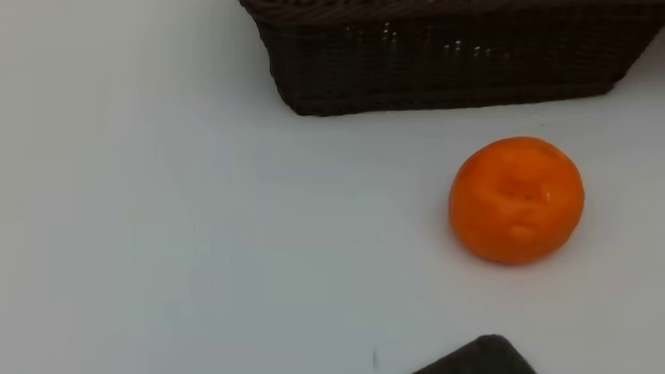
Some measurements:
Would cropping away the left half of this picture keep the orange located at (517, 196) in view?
yes
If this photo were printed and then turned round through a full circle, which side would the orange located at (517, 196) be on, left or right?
right
